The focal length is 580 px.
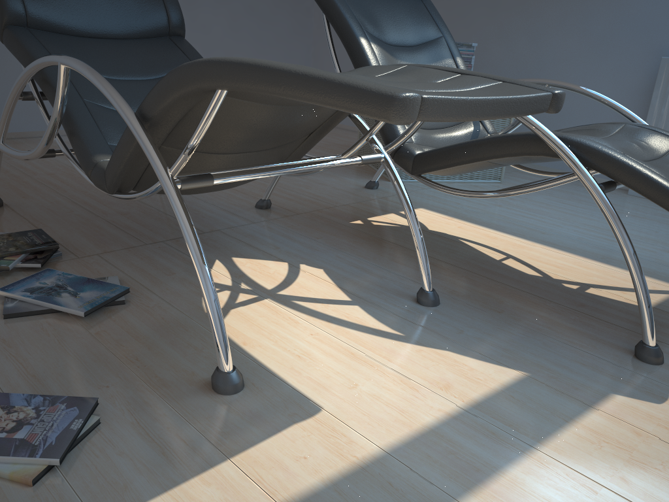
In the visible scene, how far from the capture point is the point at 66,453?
107 centimetres

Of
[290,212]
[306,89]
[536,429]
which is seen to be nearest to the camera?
[306,89]

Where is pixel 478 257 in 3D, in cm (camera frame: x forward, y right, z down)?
(227, 57, 3)

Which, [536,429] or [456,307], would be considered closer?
[536,429]

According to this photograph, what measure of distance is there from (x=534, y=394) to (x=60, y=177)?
2575 millimetres

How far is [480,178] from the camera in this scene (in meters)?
3.57

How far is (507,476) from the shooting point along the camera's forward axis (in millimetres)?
1112

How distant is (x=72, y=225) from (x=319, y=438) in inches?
62.4

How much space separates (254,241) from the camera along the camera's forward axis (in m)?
2.27

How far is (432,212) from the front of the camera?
285cm

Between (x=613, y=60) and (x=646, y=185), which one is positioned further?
(x=613, y=60)

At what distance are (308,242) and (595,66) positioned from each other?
247 cm

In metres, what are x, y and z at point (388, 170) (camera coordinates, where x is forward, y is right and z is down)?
(1.84, 0.17, -0.26)

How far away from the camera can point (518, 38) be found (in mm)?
3957

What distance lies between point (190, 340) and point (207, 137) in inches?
21.4

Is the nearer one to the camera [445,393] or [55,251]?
[445,393]

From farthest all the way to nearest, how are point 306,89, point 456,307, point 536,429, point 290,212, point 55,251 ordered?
point 290,212
point 55,251
point 456,307
point 536,429
point 306,89

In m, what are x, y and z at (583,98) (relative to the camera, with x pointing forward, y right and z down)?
(3.73, 1.60, -0.98)

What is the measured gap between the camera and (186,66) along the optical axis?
1.26 m

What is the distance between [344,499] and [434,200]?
2.21 metres

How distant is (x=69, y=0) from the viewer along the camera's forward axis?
7.14ft

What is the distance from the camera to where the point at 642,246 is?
2.57m

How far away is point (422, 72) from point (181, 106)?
1.95 ft
